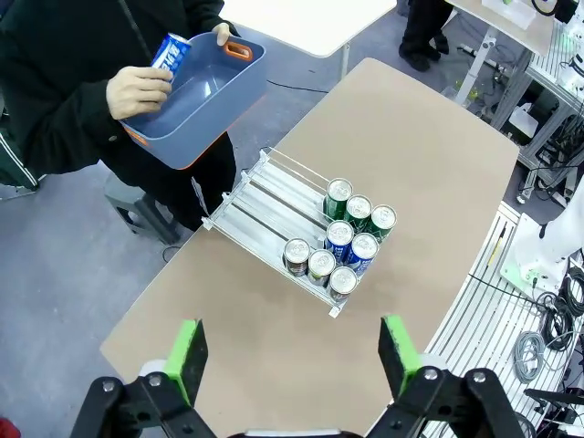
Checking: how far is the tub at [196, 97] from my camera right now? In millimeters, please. 647 millimeters.
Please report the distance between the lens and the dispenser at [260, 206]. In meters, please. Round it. 0.79 meters.
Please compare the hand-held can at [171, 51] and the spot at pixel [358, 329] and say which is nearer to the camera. The hand-held can at [171, 51].
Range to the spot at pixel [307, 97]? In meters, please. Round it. 2.12 meters.
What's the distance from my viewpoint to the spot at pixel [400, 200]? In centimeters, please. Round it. 79 centimeters.
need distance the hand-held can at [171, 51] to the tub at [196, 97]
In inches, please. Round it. 6 inches.
